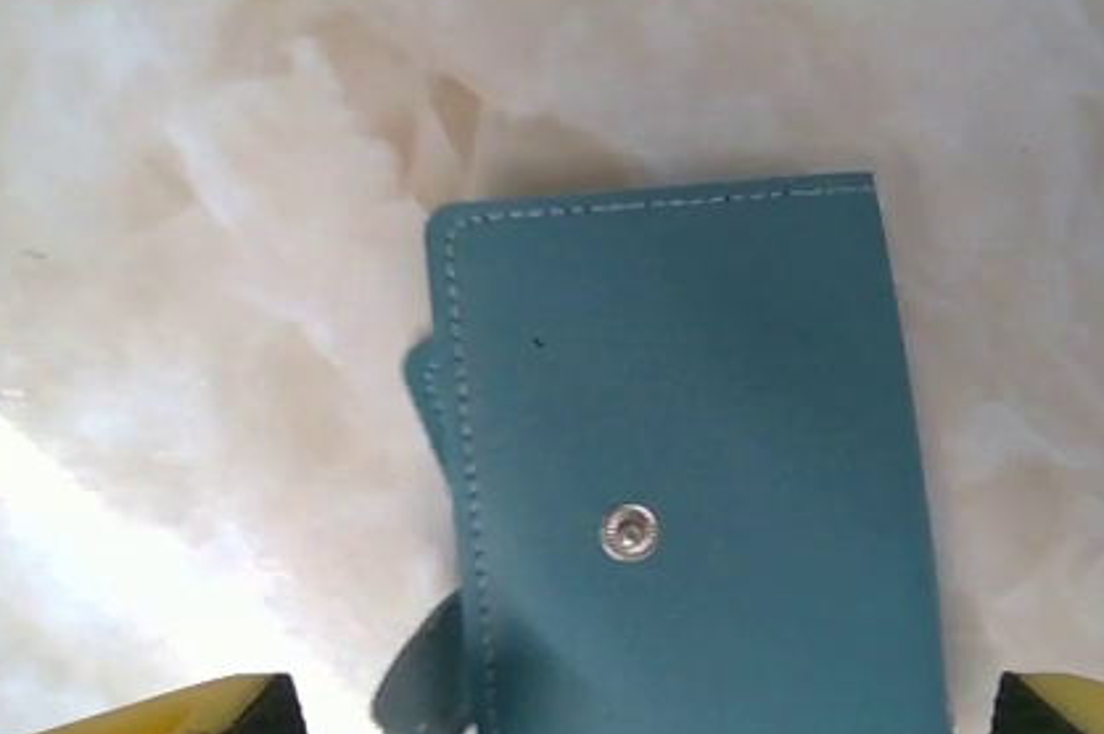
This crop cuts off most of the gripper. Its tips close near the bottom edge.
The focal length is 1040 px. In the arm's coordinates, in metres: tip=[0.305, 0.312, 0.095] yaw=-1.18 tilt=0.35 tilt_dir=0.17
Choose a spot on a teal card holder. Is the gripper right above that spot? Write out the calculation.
Teal card holder: pixel (688, 584)
Going straight down, the gripper lands at: (612, 520)
Gap right in the picture ≈ 0.011 m
Gap up in the picture ≈ -0.011 m
Picture right, in the arm's axes = (cos(yaw), sin(yaw)) = (cos(-1.18), sin(-1.18)) = (0.381, -0.925)
Picture up, in the arm's axes = (-sin(yaw), cos(yaw)) = (0.925, 0.381)
Move = gap right × picture right + gap up × picture up = 0.011 × (0.381, -0.925) + (-0.011) × (0.925, 0.381) = (-0.006, -0.014) m
Target = tip + move = (0.305, 0.312) + (-0.006, -0.014) = (0.299, 0.298) m
Distance to move = √((-0.006)² + (-0.014)²) = 0.015 m
Lined up (within 0.02 m)? 0.015 < 0.02, so yes
